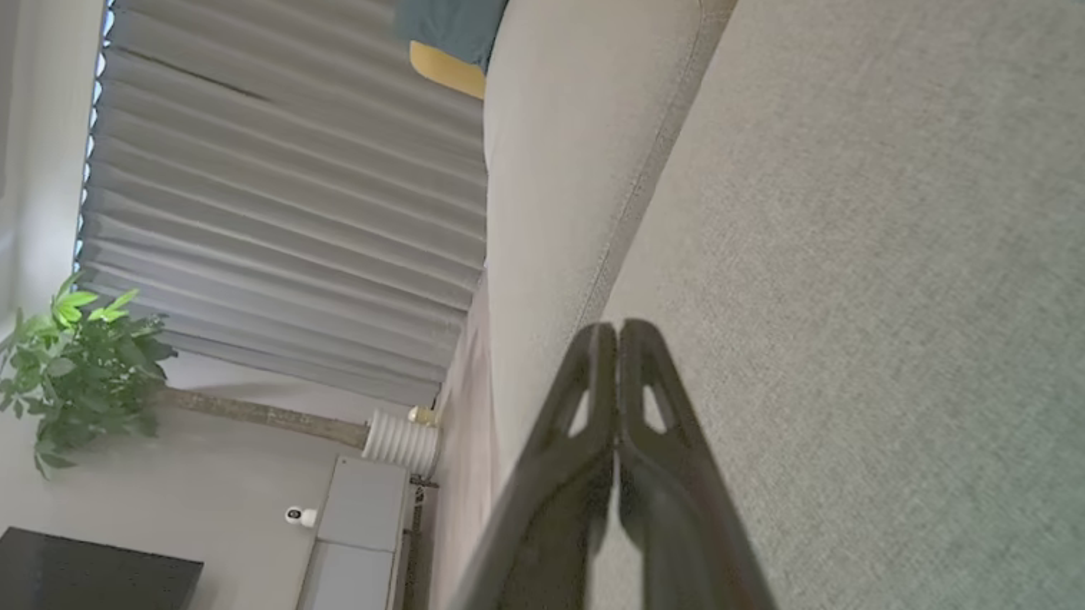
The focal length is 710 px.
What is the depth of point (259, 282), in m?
3.933
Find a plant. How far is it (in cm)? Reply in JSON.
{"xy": [78, 365], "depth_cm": 305.3}
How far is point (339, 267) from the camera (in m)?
3.962
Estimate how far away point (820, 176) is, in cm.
23.2
